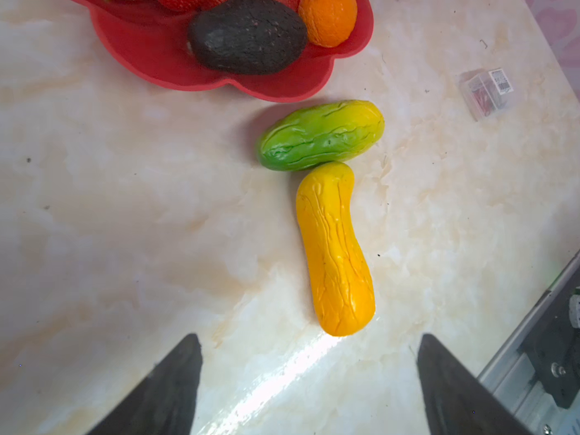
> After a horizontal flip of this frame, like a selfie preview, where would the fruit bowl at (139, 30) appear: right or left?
Right
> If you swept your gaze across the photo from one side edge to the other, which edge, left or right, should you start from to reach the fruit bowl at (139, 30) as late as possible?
Right
